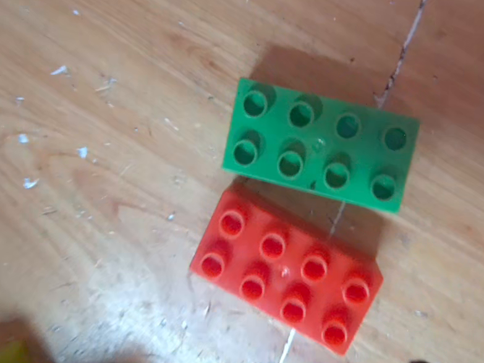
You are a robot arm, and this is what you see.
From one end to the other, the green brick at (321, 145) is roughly 64 mm.
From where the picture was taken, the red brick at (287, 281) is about 151 mm away.
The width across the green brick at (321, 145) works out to 31 mm.
